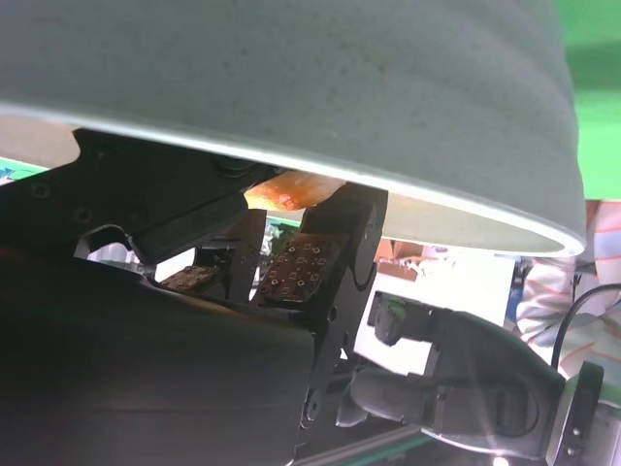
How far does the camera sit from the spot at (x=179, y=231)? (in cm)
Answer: 7.4 cm
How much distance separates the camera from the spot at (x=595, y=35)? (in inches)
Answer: 6.1 in
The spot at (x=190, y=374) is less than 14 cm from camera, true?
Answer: yes
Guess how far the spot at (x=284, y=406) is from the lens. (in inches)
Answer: 3.0 in
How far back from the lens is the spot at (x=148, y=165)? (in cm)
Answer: 7.2 cm
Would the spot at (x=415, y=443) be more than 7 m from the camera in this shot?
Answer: no
